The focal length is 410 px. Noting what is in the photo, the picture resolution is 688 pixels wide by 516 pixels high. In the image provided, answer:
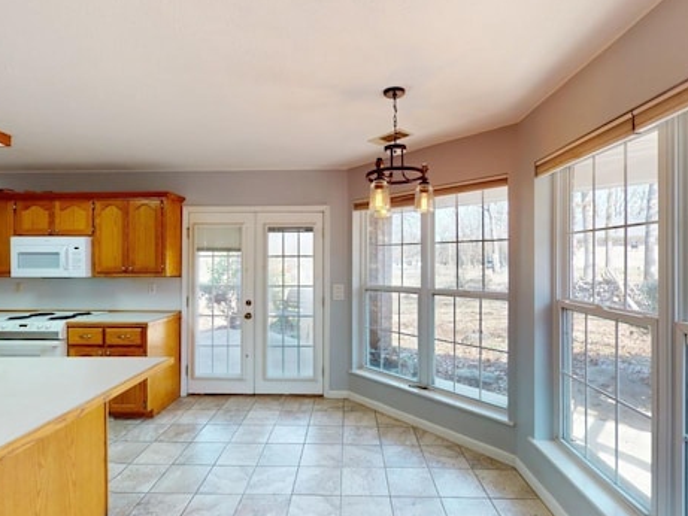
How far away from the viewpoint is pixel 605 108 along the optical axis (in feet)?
6.03

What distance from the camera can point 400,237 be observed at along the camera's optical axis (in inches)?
149

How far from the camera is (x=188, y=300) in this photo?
170 inches

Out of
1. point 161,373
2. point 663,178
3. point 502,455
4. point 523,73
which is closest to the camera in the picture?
point 663,178

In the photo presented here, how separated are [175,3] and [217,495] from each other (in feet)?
8.49

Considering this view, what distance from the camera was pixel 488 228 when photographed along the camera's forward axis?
122 inches

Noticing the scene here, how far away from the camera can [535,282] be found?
2577mm

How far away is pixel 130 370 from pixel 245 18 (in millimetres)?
1713

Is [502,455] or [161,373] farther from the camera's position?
[161,373]

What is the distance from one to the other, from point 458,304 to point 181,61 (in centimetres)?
253

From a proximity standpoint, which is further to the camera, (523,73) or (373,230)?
(373,230)

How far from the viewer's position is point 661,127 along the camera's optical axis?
1.64 m

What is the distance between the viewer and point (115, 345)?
3.66m

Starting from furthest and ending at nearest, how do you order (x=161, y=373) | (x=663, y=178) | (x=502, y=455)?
(x=161, y=373)
(x=502, y=455)
(x=663, y=178)

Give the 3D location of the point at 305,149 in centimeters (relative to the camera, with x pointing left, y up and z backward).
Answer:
(34, 94, -359)

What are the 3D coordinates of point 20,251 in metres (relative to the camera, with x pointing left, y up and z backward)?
(3.13, 0.06, -3.94)

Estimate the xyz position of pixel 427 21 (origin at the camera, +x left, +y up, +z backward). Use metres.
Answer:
(-0.33, 0.95, -1.65)

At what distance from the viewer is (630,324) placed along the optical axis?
1854 millimetres

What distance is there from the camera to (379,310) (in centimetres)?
400

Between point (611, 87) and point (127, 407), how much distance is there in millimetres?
4169

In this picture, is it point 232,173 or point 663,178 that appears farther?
point 232,173

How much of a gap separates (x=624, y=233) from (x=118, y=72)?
2587 millimetres

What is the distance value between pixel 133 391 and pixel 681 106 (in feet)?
13.6
